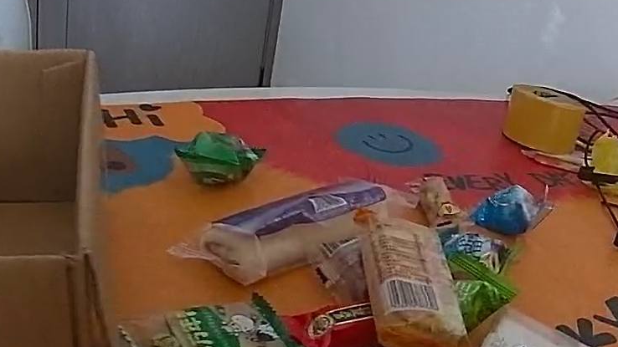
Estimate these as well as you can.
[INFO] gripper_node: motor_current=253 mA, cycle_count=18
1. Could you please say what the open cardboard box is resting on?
The brightly coloured table.
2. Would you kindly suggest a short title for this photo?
Wrapped Snacks on a Colourful Table
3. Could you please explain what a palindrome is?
A palindrome is a word or phrase that reads the same forwards and backwards, such as "level".
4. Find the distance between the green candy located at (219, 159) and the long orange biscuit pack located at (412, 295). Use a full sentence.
Between the green candy located at (219, 159) and the long orange biscuit pack located at (412, 295), the distance is 17.6 cm.
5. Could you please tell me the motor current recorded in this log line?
253 mA
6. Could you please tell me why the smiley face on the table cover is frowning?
It's actually smiling.
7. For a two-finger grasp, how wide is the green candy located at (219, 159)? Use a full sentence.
The true width of the green candy located at (219, 159) is 3.3 cm.
